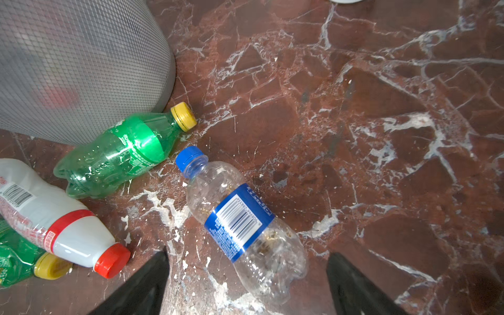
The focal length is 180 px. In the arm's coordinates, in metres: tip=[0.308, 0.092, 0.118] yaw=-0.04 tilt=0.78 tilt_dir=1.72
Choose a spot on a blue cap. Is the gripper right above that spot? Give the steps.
Blue cap: pixel (190, 158)
Where the gripper would land: (255, 245)
Gap right in the image ≈ -0.066 m
Gap up in the image ≈ 0.074 m
Image right, in the arm's axes = (cos(yaw), sin(yaw)) = (cos(-0.04), sin(-0.04)) = (0.999, -0.040)
Image up, in the arm's axes = (-sin(yaw), cos(yaw)) = (0.040, 0.999)
Move = gap right × image right + gap up × image up = -0.066 × (0.999, -0.040) + 0.074 × (0.040, 0.999) = (-0.063, 0.077) m
Target = tip + move = (0.308, 0.092) + (-0.063, 0.077) = (0.245, 0.169) m
Length of the move = √((-0.063)² + 0.077²) = 0.099 m
Lined up (within 0.02 m)? 0.099 ≥ 0.02, so no
